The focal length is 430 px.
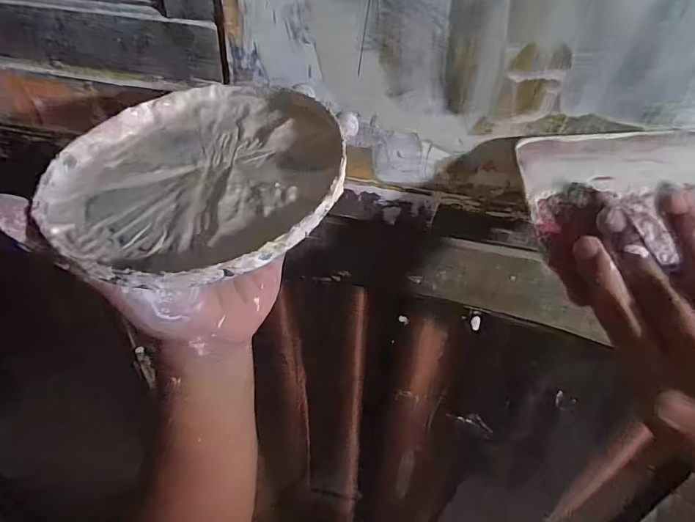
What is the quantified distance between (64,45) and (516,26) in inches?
13.07

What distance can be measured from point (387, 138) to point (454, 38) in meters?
0.08

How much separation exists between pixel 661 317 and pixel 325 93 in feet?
0.79

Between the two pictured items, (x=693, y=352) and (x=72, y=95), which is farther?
(x=72, y=95)

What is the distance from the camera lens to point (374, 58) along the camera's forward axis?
279 millimetres

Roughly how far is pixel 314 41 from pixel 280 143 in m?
0.09

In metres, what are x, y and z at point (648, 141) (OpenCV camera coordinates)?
(0.182, -0.072, 0.259)

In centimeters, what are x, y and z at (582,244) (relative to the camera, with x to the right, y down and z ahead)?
(13.4, -0.9, 24.5)

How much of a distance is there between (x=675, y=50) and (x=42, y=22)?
42.7cm

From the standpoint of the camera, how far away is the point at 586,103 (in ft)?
0.86

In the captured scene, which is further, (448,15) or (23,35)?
(23,35)

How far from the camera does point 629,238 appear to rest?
236mm

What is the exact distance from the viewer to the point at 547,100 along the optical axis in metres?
0.27

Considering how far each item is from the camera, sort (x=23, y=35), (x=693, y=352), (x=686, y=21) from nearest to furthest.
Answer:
(x=693, y=352) < (x=686, y=21) < (x=23, y=35)

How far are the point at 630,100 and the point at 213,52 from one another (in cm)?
27.5

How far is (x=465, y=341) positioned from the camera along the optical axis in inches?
54.98

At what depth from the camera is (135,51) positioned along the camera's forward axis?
32.4 cm

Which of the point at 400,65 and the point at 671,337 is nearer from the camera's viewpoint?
the point at 671,337

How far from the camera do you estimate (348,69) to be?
0.29 metres

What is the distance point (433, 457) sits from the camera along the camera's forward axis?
4.656ft

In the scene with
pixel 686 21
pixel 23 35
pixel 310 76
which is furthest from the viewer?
pixel 23 35

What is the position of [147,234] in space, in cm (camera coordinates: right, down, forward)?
(-9.4, -1.2, 20.2)

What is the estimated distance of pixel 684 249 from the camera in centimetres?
22.1
